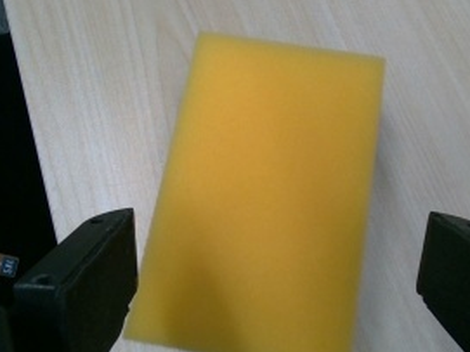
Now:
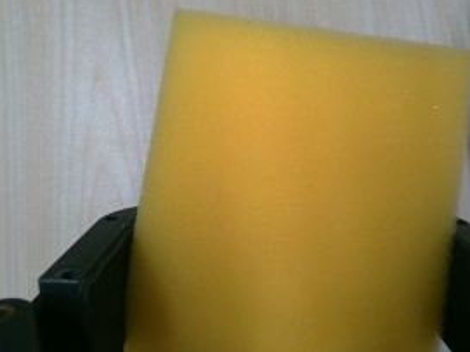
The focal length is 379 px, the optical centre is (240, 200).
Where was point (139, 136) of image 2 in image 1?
hidden
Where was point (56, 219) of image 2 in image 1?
[148, 152]
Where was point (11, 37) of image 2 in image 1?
[73, 11]
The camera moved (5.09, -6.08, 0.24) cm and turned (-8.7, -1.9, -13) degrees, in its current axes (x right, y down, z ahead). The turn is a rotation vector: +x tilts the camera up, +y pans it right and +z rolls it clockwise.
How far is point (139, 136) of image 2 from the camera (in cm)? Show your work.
Match in image 1: hidden, so can't triangulate
Depth ≈ 15.8 cm
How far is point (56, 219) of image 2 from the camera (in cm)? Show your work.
Match in image 1: (148, 152)
Lens distortion: small
Without the rotation = (148, 152) rotated by (8.7, 1.9, 13) degrees = (178, 74)
Shift in y = 74 − 219 = -145 px
Pixels from centre = 74 − 200 = -126 px
Depth = (focal length × move down − pixels from centre × move ahead) / shift = (379 × (-6.08) − (-126) × 0.24) / (-145) = (-2304.32 − (-30.24)) / (-145) = -2274.08 / (-145) = 15.7 cm
